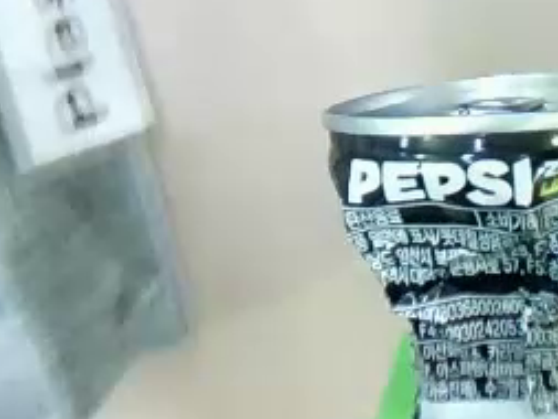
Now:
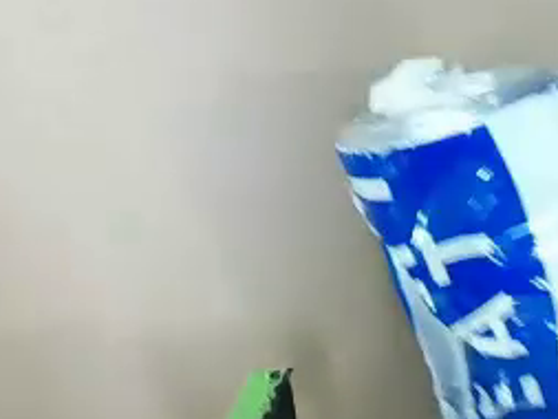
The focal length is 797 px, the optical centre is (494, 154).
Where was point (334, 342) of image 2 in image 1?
out of view
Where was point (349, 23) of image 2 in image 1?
out of view
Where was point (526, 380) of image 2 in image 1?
out of view
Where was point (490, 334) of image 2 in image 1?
out of view
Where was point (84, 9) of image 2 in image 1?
out of view
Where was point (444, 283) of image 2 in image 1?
out of view
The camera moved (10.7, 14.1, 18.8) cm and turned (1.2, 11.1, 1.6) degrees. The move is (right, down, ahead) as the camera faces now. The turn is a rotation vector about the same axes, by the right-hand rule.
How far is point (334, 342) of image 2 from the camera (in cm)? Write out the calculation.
Same point in image 1: out of view, so can't triangulate
Depth by eye ≈ 18.9 cm
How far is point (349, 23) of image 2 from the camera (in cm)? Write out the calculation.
Same point in image 1: out of view, so can't triangulate
Depth by eye ≈ 18.0 cm
